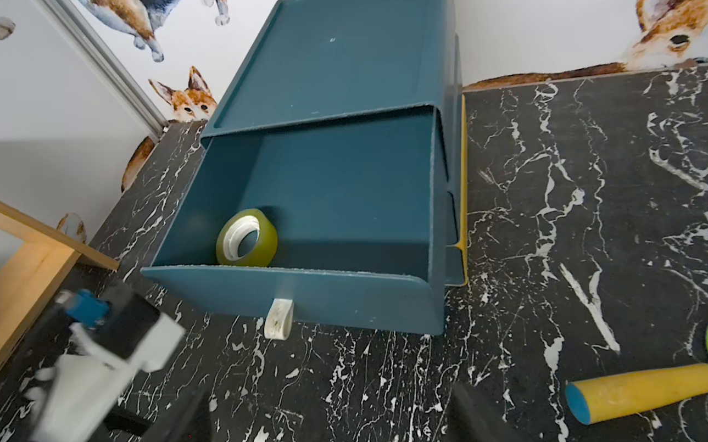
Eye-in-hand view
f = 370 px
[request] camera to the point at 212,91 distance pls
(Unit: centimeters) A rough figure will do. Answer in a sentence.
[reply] The depth is 73 cm.
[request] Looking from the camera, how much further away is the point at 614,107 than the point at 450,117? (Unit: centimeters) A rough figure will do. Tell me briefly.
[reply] Just about 18 cm.
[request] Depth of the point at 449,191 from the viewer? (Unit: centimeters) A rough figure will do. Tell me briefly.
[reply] About 27 cm from the camera.
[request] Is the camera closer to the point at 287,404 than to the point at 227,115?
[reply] nope
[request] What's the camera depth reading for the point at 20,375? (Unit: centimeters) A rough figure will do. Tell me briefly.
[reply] 52 cm, roughly.
